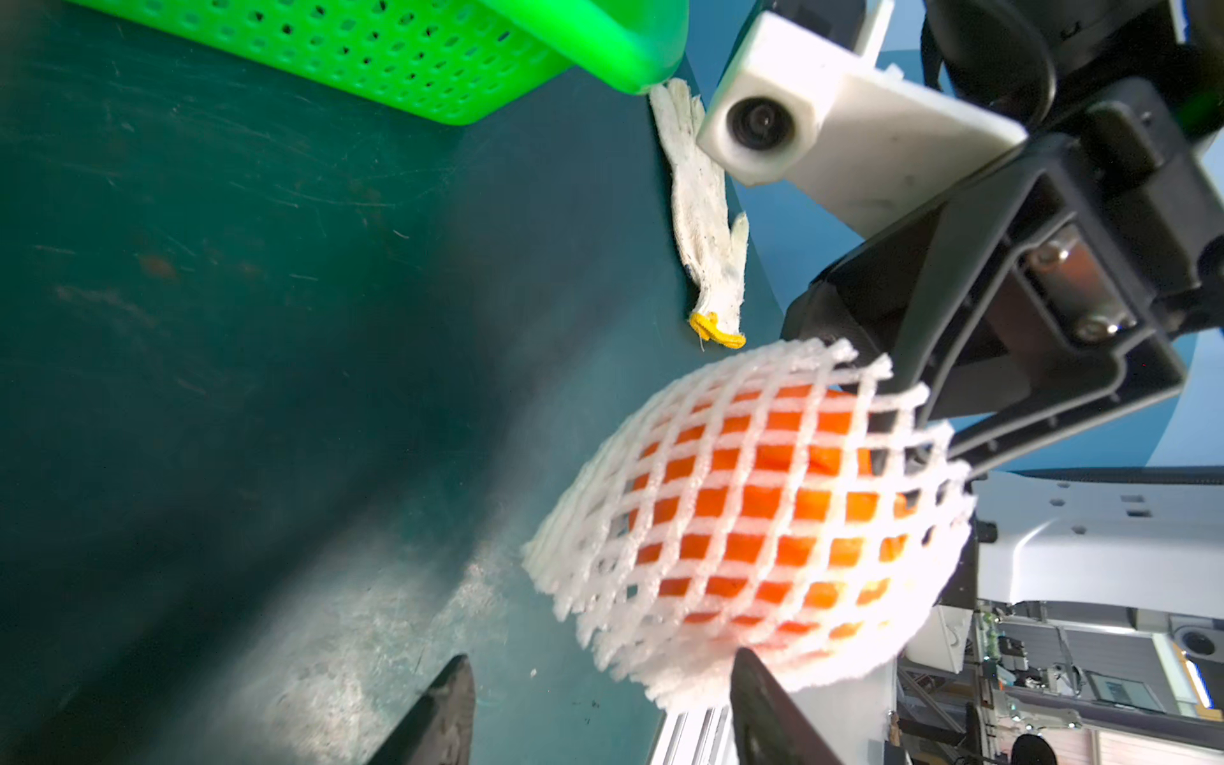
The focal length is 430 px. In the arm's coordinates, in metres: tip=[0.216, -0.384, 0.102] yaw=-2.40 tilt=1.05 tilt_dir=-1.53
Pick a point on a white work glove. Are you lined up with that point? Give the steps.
White work glove: at (711, 245)
Where the gripper would land if lowered vertically: (418, 606)
Offset right in the picture: about 0.206 m
Offset up in the picture: about 0.231 m
Picture right, in the arm's axes = (cos(yaw), sin(yaw)) = (cos(-2.40), sin(-2.40)) = (-0.737, -0.675)
Picture up, in the arm's axes = (-sin(yaw), cos(yaw)) = (0.675, -0.737)
Move = offset right * picture right + offset up * picture up = 0.206 * (-0.737, -0.675) + 0.231 * (0.675, -0.737) = (0.004, -0.309) m
New position = tip + move = (0.216, -0.384) + (0.004, -0.309) = (0.220, -0.693) m
Distance to move = sqrt(0.004^2 + (-0.309)^2) = 0.309 m
Lined up (within 0.02 m)? 0.309 >= 0.02, so no
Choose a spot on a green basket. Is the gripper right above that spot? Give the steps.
Green basket: at (444, 59)
Where the gripper would land if lowered vertically: (418, 606)
Offset right in the picture: about -0.033 m (as if seen from straight overhead; perspective puts the point's pixel right of the landing spot)
Offset up in the picture: about 0.162 m
Picture right, in the arm's axes = (cos(yaw), sin(yaw)) = (cos(-2.40), sin(-2.40)) = (-0.737, -0.675)
Picture up, in the arm's axes = (-sin(yaw), cos(yaw)) = (0.675, -0.737)
Move = offset right * picture right + offset up * picture up = -0.033 * (-0.737, -0.675) + 0.162 * (0.675, -0.737) = (0.134, -0.097) m
New position = tip + move = (0.216, -0.384) + (0.134, -0.097) = (0.350, -0.481) m
Distance to move = sqrt(0.134^2 + (-0.097)^2) = 0.165 m
Lined up (within 0.02 m)? 0.165 >= 0.02, so no
